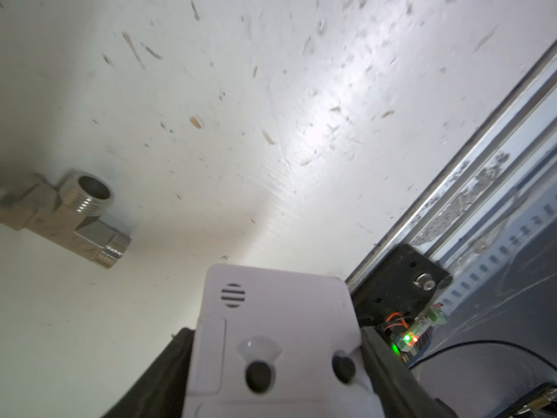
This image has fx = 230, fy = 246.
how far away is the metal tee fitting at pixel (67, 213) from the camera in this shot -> Depth: 111 millimetres.
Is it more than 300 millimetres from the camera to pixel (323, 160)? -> no
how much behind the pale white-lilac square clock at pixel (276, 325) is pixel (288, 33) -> 35 millimetres.
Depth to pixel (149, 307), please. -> Estimated at 168 millimetres.
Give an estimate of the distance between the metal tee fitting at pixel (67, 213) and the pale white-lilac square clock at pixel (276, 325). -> It comes to 112 millimetres.
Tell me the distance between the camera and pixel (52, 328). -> 161 millimetres, roughly.
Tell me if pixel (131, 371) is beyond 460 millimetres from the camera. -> no
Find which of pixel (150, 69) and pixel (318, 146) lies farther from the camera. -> It would be pixel (318, 146).
